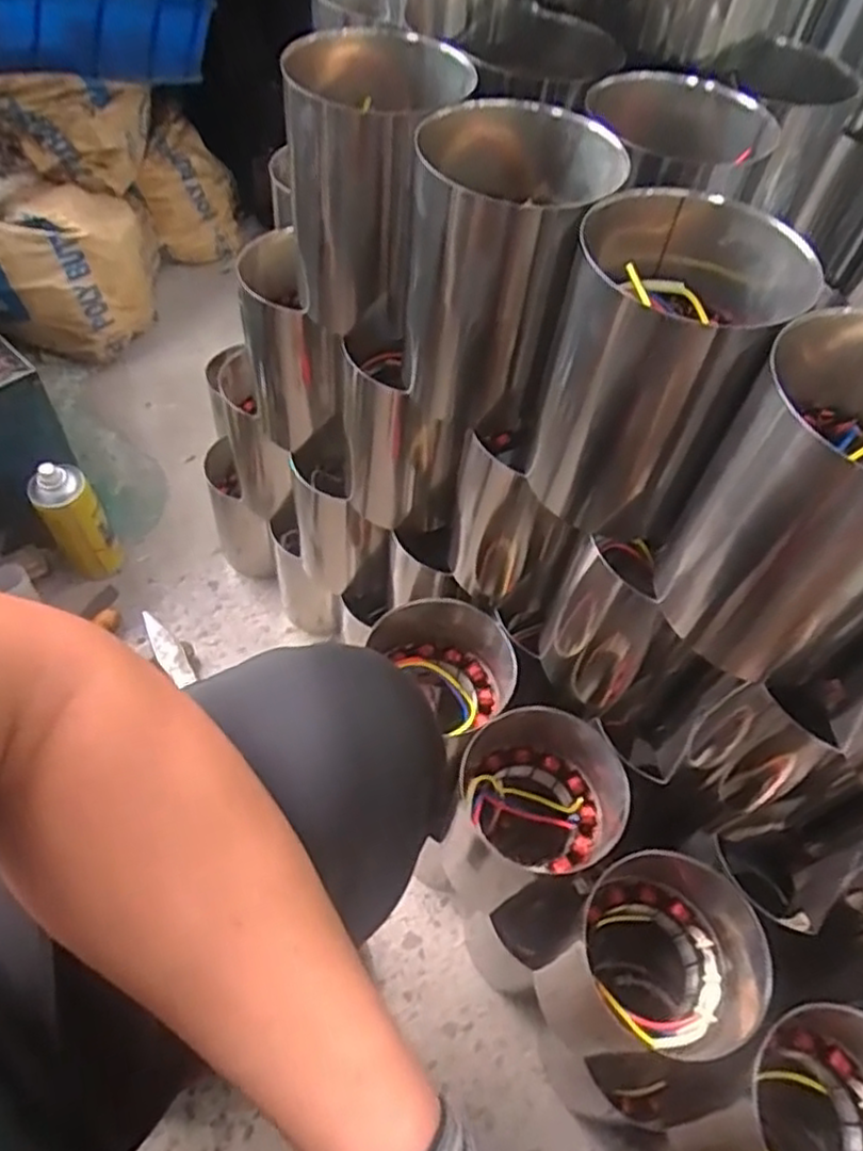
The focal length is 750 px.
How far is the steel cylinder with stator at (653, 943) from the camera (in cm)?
59.1
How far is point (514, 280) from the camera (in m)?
0.452
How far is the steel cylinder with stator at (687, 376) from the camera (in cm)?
45.6
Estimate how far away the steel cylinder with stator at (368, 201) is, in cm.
54.7
